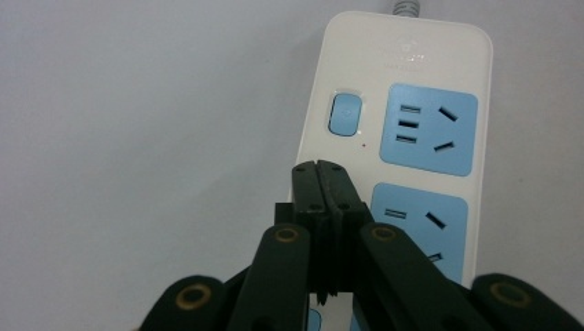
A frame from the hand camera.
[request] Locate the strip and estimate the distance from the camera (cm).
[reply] x=415, y=62, 12.4 cm
